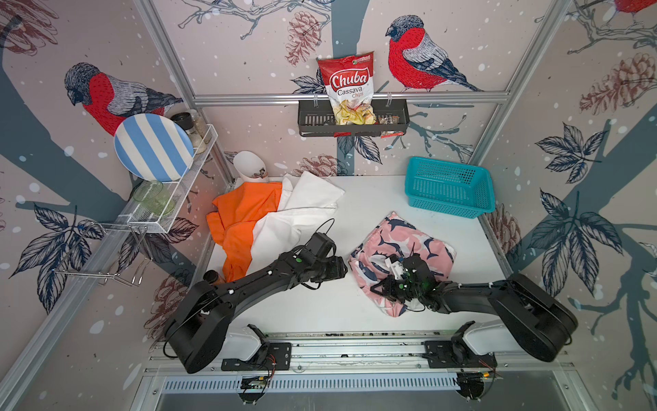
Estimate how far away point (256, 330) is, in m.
0.672
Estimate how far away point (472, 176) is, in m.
1.156
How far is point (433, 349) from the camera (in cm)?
75.3
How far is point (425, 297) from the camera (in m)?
0.693
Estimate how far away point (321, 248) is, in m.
0.673
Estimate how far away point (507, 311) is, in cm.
45.1
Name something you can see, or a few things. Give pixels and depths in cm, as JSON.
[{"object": "teal plastic basket", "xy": [460, 189], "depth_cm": 117.9}, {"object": "white patterned cup", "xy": [250, 168], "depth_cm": 112.3}, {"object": "orange cloth", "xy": [236, 213], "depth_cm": 107.5}]
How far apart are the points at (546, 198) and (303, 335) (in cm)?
91.2
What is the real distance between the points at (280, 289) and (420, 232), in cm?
66.3
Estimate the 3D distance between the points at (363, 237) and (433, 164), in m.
0.499
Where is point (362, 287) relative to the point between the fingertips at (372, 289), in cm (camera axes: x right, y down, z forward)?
-3.7, -0.6, 0.3
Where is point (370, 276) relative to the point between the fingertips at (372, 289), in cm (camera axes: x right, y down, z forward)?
-1.1, -5.4, -2.9
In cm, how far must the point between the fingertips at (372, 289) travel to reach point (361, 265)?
10.3
